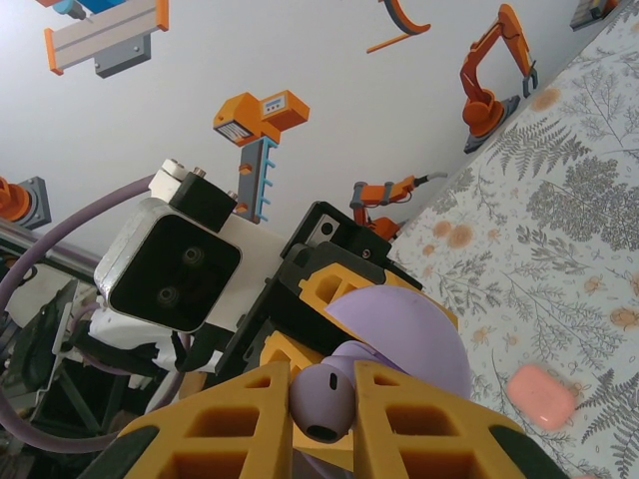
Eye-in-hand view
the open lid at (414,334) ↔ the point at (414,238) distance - 57 centimetres
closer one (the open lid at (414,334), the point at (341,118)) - the open lid at (414,334)
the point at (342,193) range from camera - 70 centimetres
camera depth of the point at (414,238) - 65 centimetres
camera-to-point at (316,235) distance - 19 centimetres
